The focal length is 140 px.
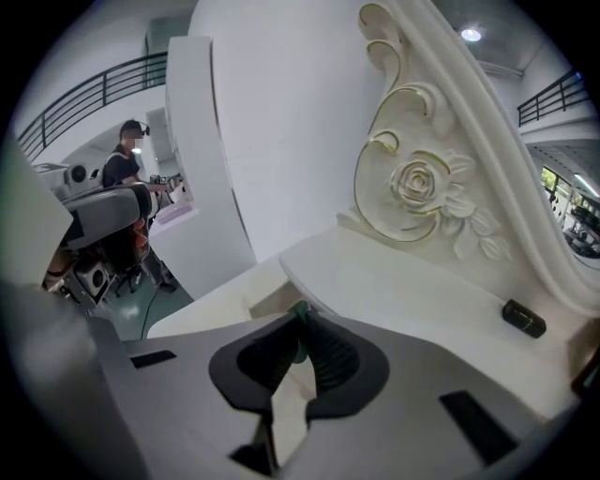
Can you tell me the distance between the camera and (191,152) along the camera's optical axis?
0.623 m

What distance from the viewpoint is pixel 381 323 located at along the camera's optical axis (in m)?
0.105

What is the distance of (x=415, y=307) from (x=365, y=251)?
9.9cm

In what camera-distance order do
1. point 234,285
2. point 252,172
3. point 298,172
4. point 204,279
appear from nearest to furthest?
point 234,285 < point 298,172 < point 252,172 < point 204,279

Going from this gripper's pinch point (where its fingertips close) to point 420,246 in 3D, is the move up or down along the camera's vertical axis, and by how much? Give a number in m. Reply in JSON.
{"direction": "up", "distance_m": 0.044}

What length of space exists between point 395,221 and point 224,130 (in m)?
0.915

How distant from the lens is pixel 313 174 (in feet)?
1.031

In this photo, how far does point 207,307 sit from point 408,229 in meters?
0.364

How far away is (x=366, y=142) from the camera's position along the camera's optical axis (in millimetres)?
149

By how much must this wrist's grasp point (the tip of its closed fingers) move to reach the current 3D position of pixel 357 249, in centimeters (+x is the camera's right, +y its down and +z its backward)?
(8.9, -3.8, -9.0)

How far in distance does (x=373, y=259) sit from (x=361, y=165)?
12.7 cm

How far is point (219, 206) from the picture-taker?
0.853m

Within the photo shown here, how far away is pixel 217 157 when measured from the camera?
2.380 feet

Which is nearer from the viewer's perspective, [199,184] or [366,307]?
[366,307]

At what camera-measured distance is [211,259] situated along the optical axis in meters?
0.940

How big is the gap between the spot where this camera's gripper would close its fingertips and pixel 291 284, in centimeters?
8.1

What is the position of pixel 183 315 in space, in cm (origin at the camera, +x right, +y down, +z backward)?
(-23.7, 15.4, -21.6)

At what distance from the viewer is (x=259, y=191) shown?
582 mm

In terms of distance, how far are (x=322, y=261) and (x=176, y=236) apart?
38.96 inches

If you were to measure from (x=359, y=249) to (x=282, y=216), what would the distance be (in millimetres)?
365

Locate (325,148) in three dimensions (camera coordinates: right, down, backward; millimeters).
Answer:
(50, -184, -256)

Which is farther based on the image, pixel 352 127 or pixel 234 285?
pixel 234 285

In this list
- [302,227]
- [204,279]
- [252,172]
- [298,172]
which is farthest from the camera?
[204,279]

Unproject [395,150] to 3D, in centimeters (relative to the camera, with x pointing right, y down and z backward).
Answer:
(11.0, -10.4, -13.2)

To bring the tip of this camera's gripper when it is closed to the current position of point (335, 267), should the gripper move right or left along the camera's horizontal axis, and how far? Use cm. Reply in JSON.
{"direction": "right", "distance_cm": 4.9}

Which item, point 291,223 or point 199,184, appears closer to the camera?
point 291,223

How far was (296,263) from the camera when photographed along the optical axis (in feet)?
0.608
